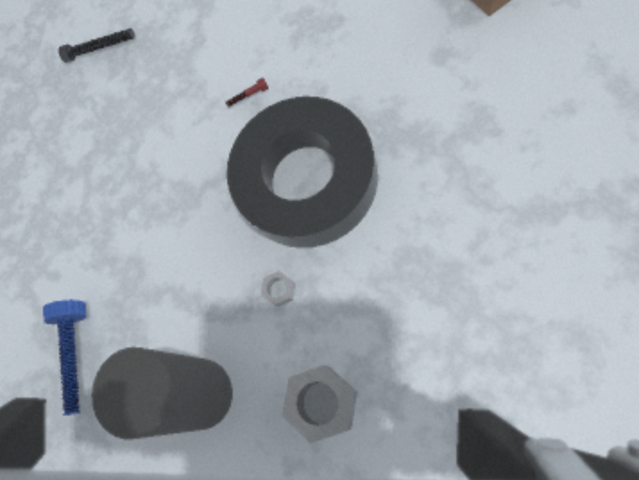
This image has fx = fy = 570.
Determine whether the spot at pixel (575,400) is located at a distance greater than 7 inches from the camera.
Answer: Yes.
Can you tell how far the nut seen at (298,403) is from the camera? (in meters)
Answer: 0.227
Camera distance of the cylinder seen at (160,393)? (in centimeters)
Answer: 18.4
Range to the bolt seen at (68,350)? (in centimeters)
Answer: 24.9
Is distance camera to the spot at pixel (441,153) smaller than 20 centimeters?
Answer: No.
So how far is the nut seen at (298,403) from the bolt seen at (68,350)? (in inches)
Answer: 4.2
